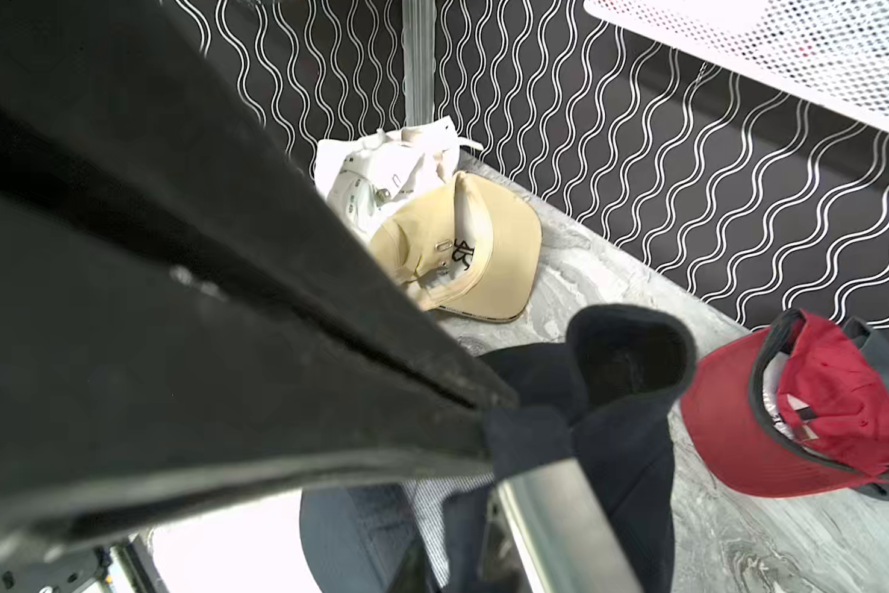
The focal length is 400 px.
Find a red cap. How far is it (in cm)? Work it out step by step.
Pixel: (840, 411)
Opposite edges: (712, 471), (881, 378)
Size in the image = √((881 - 712)² + (471 - 378)²) = 193 px
True size ≈ 21.9 cm
Distance from the camera = focal length × true size / size in the image = 400 × 21.9 / 193 = 45.4 cm
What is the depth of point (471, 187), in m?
0.555
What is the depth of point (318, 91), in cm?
69.5
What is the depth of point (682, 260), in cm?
64.6
